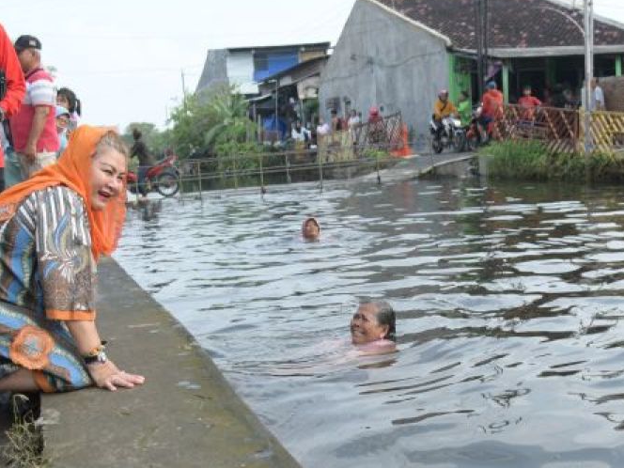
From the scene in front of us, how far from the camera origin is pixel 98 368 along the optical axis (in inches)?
123

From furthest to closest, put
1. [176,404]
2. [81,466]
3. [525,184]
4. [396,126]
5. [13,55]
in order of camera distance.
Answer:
1. [396,126]
2. [525,184]
3. [13,55]
4. [176,404]
5. [81,466]

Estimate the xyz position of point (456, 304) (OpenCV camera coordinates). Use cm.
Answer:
(105, 52, 597)

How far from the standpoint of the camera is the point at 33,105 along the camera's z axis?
5.40 metres

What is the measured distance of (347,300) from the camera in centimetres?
646

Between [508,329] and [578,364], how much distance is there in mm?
858

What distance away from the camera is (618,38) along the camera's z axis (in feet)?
86.7

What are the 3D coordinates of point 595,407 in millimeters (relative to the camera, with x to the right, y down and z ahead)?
(1245, 762, 3623)

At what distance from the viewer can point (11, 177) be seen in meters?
6.45

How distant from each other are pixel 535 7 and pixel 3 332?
96.0 ft

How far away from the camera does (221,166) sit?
1136 inches

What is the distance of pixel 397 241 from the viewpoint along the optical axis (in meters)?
9.44

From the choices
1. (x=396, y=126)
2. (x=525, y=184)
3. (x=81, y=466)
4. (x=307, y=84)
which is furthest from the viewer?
(x=307, y=84)

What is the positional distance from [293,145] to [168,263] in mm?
25836

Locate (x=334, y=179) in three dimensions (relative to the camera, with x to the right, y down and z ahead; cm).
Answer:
(60, -147, 2221)

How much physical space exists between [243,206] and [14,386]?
13.5 m

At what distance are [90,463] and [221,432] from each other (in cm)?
44

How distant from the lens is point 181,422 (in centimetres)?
275

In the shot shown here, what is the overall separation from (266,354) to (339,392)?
3.36 feet

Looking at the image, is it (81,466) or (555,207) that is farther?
(555,207)

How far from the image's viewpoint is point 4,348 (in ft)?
9.77

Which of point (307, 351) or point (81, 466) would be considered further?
point (307, 351)

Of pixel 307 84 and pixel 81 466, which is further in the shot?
pixel 307 84
